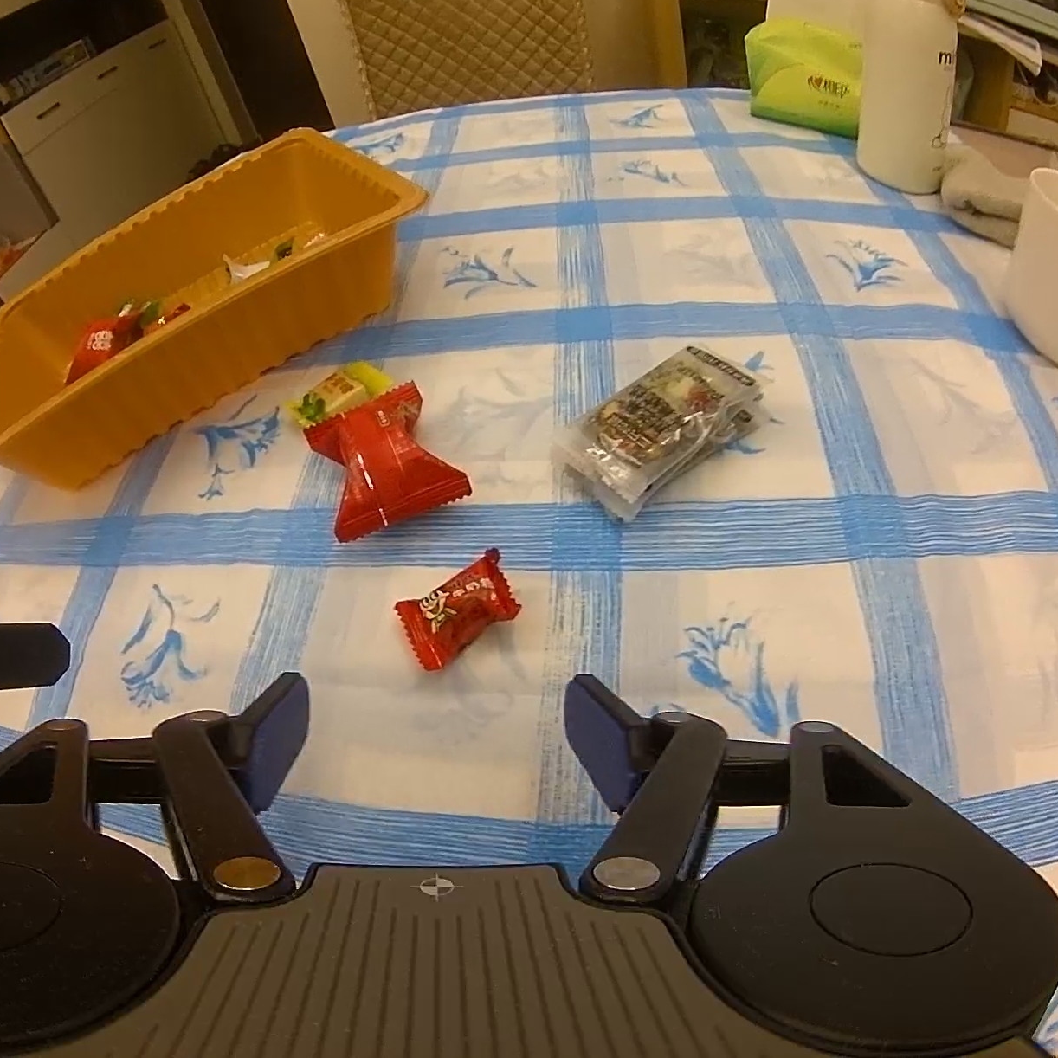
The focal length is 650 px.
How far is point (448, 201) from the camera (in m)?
0.40
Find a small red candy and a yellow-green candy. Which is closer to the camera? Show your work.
Small red candy: at (455, 609), depth ≈ 20.5 cm
Yellow-green candy: at (338, 390), depth ≈ 29.1 cm
Compare the depths: 20.5 < 29.1
Closer: small red candy
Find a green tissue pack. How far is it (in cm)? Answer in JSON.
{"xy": [804, 79], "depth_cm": 34.9}
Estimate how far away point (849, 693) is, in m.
0.17
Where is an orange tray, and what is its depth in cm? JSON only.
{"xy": [177, 383], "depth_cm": 30.2}
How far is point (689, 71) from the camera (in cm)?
74.8
